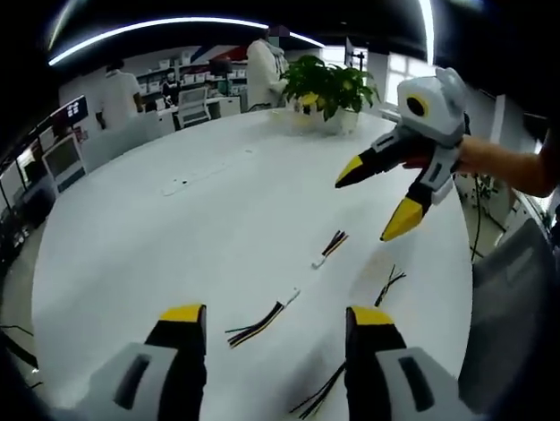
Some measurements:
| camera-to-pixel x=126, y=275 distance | 186 mm |
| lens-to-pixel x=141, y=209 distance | 301 mm |
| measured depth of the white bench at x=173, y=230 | 260 mm |
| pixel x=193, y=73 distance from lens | 3675 mm |
